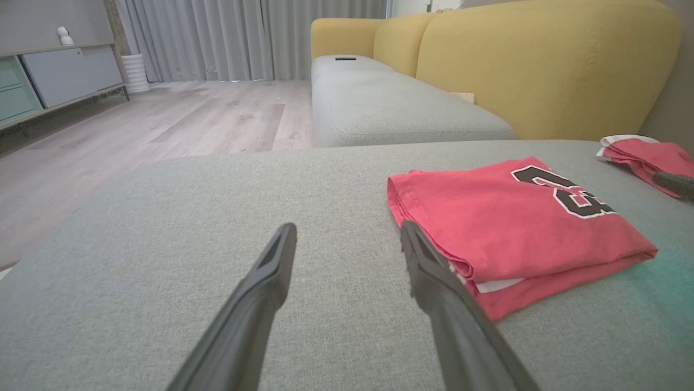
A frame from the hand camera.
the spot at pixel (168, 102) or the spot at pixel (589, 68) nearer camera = spot at pixel (589, 68)
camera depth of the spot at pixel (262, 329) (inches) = 2.8
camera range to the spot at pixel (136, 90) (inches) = 104.7
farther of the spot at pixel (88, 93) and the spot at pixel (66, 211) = spot at pixel (88, 93)
